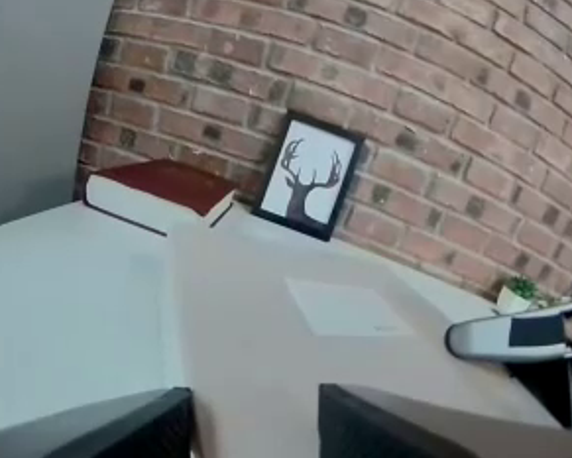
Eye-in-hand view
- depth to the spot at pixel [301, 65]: 51.7 centimetres
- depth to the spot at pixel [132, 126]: 56.5 centimetres
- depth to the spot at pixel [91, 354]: 15.6 centimetres
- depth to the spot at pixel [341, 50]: 50.4 centimetres
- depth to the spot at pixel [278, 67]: 52.0 centimetres
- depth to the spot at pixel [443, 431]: 5.9 centimetres
